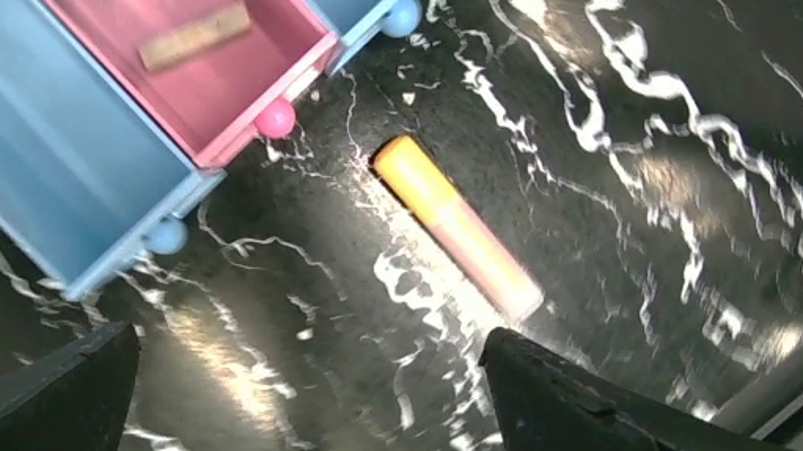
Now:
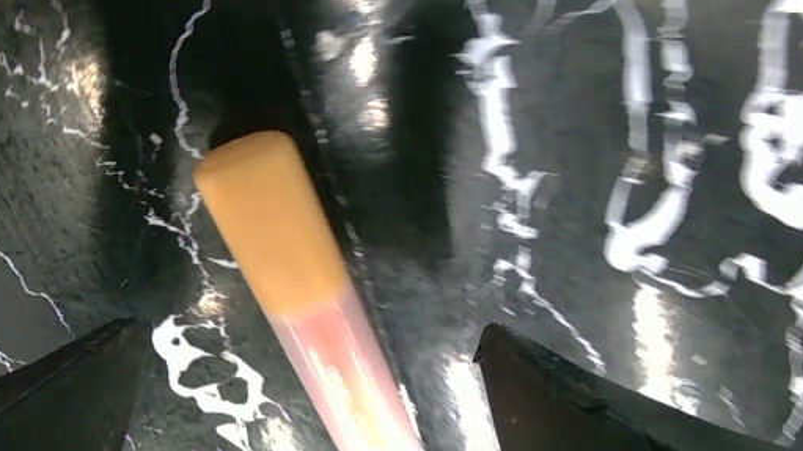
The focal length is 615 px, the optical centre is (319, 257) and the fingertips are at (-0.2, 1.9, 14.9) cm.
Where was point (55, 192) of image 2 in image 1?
[313, 206]
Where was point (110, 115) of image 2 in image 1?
[328, 161]
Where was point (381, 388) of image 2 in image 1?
[497, 246]
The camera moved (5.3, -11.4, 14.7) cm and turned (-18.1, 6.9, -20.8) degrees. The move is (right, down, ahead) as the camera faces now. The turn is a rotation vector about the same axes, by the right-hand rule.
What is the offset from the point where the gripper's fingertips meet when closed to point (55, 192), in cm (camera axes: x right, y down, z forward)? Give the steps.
Same point in image 1: (313, 206)
Lens distortion: small
Corrected for the turn = (313, 206) rotated by (18.1, -6.9, 20.8) degrees = (294, -12)
Parallax in x = 294 - 55 = 239 px
Pixels from centre = 294 - 319 = -25 px
Depth = (focal length * move right - pixels from centre * move ahead) / parallax = (615 * 5.3 - (-25) * 14.7) / 239 = (3259.5 - (-367.5)) / 239 = 3627 / 239 = 15.2 cm
Right of the camera = (x - centre x) * depth / focal length = (55 - 319) * 15.2 / 615 = -6.5 cm
Down from the camera = (y - centre y) * depth / focal length = (192 - 257) * 15.2 / 615 = -1.6 cm
Offset = (right, down, depth) - fingertips = (-6.5, -1.6, 15.2) - (-0.2, 1.9, 14.9) = (-6.3, -3.5, 0.3) cm
Between the fingers? no
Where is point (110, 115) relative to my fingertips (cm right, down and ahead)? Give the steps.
Same point in image 1: (328, 161)
Lens distortion: small
Corrected for the turn = (328, 161) rotated by (18.1, -6.9, 20.8) degrees = (327, -55)
Parallax in x = 327 - 110 = 217 px
Pixels from centre = 327 - 319 = 8 px
Depth = (focal length * move right - pixels from centre * move ahead) / parallax = (615 * 5.3 - 8 * 14.7) / 217 = (3259.5 - 117.6) / 217 = 3141.9 / 217 = 14.5 cm
Right of the camera = (x - centre x) * depth / focal length = (110 - 319) * 14.5 / 615 = -4.9 cm
Down from the camera = (y - centre y) * depth / focal length = (115 - 257) * 14.5 / 615 = -3.3 cm
Offset = (right, down, depth) - fingertips = (-4.9, -3.3, 14.5) - (-0.2, 1.9, 14.9) = (-4.7, -5.2, -0.4) cm
Between the fingers? no
